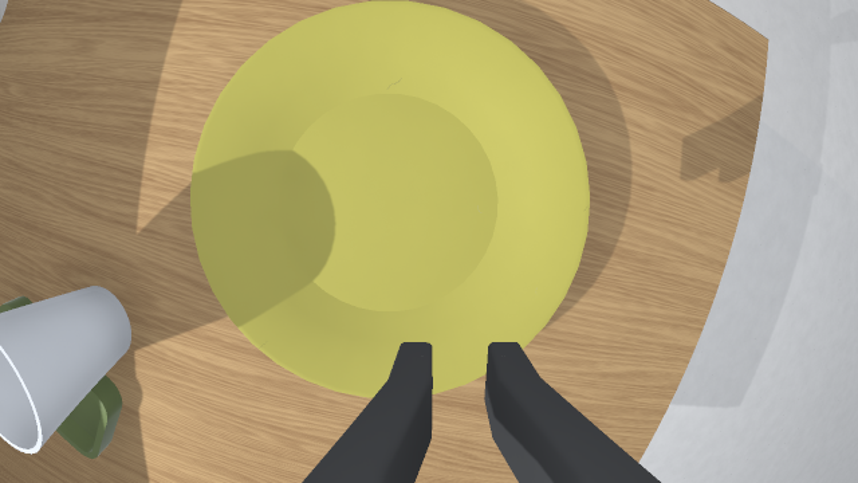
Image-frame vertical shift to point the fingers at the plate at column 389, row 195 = up
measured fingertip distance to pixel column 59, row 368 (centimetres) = 20.2
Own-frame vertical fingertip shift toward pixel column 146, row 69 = up
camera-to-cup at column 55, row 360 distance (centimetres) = 14.8
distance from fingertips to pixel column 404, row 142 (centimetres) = 12.6
